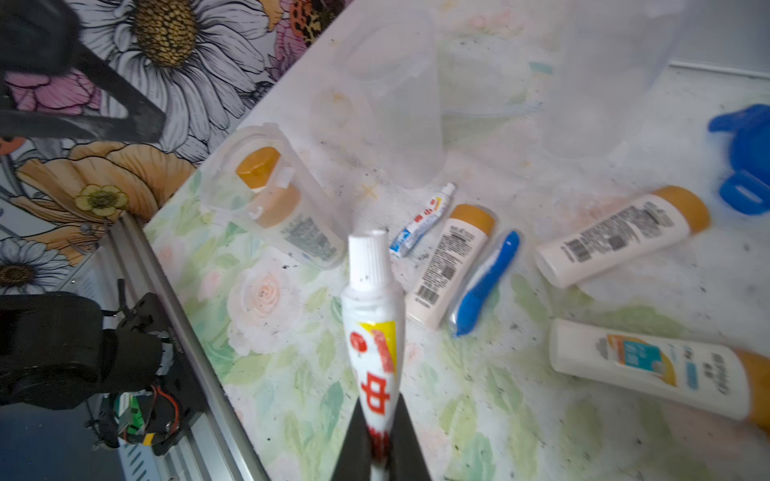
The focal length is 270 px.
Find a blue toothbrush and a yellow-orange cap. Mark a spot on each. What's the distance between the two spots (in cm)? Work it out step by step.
Blue toothbrush: at (474, 299), depth ≈ 23.6 cm
Yellow-orange cap: at (466, 213), depth ≈ 25.7 cm
Gap across the image ≈ 7.3 cm
Depth gap = 25.7 − 23.6 = 2.1 cm
Total distance = √(gap across the image² + depth gap²) = √(7.3² + 2.1²) = 7.6 cm
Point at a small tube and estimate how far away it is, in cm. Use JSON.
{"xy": [667, 216], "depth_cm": 20.3}
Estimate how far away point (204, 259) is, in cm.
37.5
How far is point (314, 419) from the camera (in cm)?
25.7
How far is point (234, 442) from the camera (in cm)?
27.1
